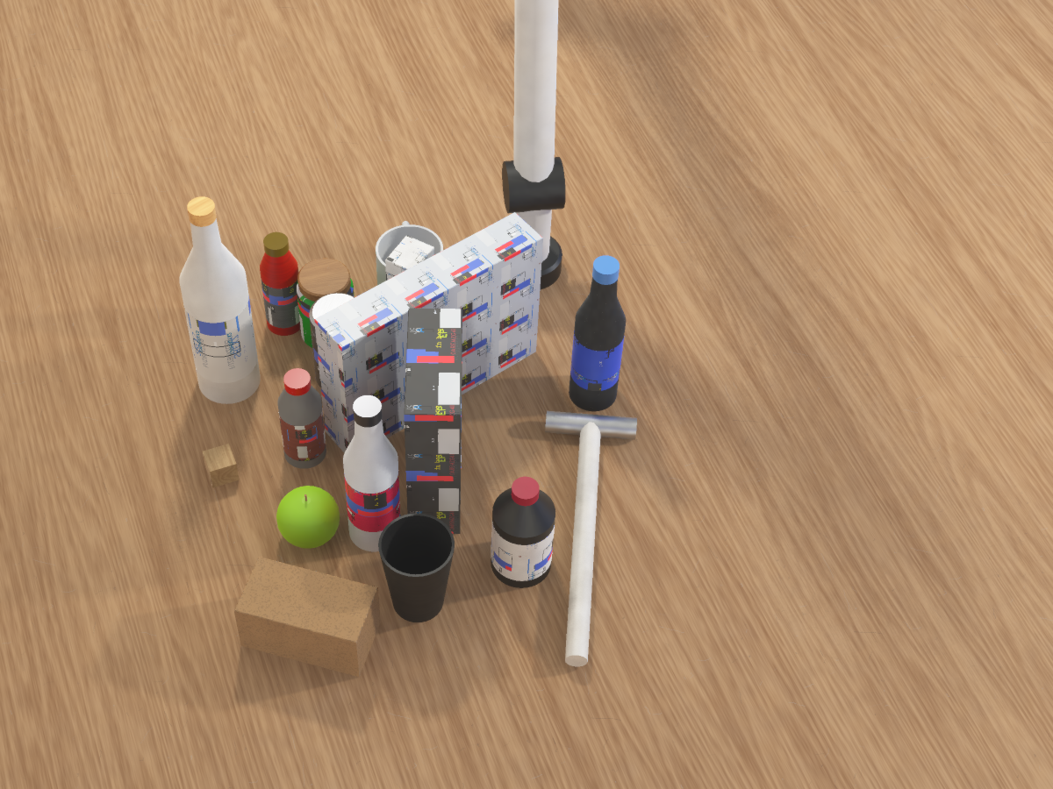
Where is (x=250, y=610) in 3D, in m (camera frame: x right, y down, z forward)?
(-0.294, 0.230, 1.745)

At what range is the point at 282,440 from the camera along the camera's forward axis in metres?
1.982

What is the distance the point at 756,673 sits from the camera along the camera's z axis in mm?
1804

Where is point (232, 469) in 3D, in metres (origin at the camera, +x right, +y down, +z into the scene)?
(-0.345, 0.088, 1.922)

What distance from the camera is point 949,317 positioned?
84.56 inches

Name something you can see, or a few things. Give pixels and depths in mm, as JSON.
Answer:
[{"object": "box", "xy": [308, 616], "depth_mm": 1743}, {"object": "bottle", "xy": [598, 340], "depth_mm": 1924}]

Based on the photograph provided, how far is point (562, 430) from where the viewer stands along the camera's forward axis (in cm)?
198.8

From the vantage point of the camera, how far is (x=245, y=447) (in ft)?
6.474

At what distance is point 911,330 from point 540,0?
664 millimetres

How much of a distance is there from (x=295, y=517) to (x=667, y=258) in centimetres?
65.7

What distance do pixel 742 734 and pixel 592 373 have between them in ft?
1.540

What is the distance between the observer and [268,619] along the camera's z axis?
1740mm

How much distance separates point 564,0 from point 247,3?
19.12 inches

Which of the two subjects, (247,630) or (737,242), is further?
(737,242)

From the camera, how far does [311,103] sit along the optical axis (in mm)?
2367

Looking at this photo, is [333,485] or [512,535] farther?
[333,485]

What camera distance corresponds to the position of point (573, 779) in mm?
1716
